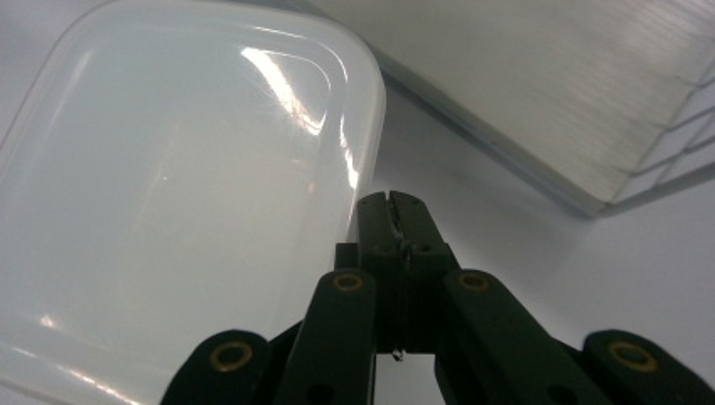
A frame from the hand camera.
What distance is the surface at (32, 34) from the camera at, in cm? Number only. 20.6
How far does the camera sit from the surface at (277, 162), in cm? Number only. 13.9
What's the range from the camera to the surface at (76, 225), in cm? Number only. 13.7
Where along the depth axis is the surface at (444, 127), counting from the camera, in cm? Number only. 17.5
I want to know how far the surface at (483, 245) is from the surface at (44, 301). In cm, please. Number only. 17.0
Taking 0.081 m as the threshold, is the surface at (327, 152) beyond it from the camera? yes
